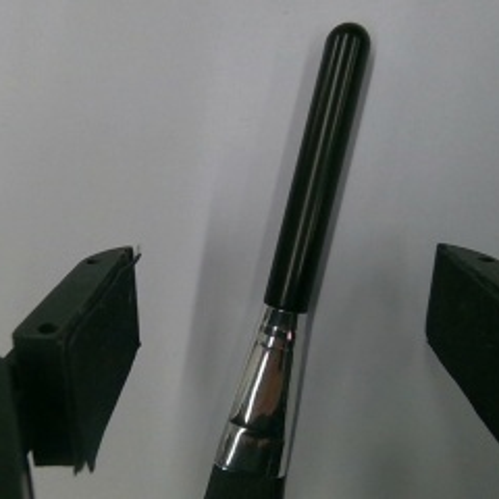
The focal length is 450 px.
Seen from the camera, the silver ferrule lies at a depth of 11.8 centimeters.
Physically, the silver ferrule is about 4.3 centimeters in length.
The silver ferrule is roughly 1.5 centimeters across.
